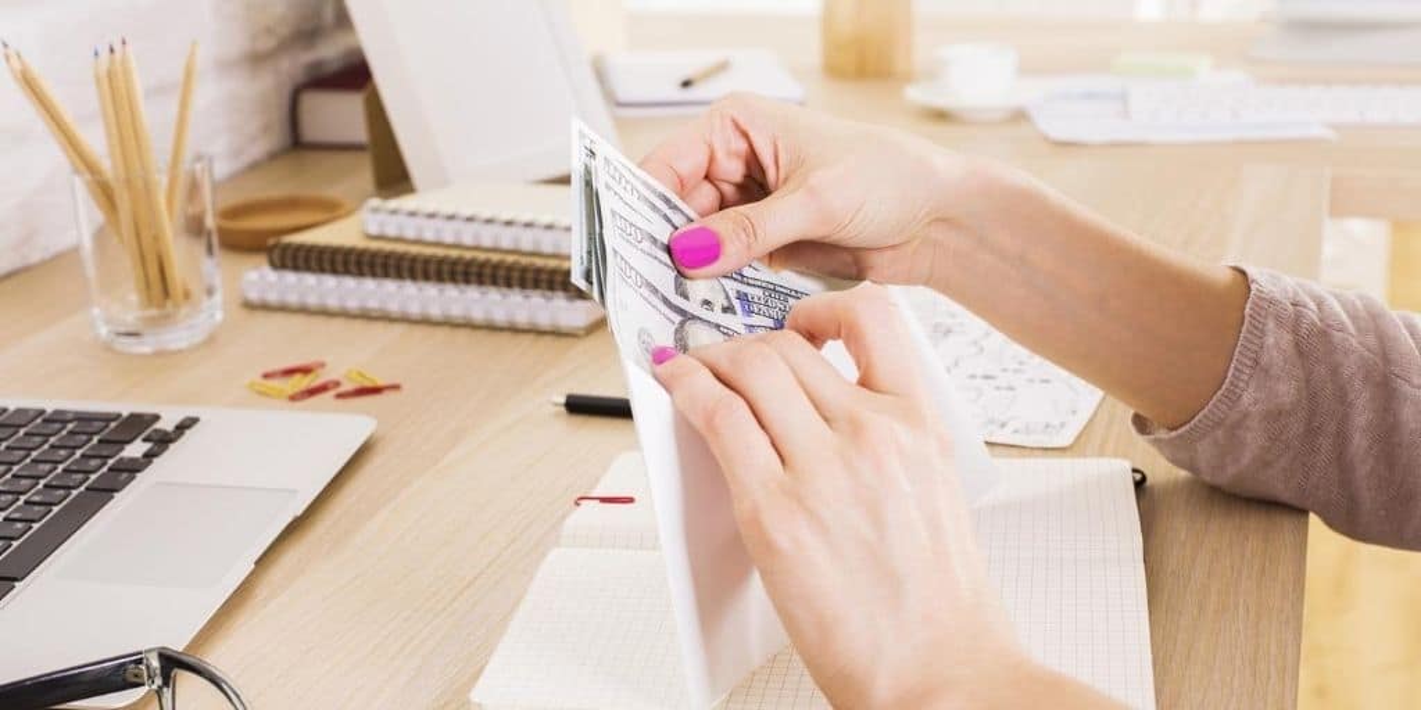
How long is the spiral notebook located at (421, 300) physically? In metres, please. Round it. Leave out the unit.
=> 0.20
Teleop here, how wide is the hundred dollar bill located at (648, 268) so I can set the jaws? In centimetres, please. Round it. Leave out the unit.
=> 6
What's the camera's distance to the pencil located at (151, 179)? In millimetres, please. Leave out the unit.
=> 1201
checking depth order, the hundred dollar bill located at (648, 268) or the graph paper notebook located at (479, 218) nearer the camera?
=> hundred dollar bill
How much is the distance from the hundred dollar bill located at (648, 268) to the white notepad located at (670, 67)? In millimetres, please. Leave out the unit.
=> 871
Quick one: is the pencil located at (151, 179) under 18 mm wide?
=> Yes.
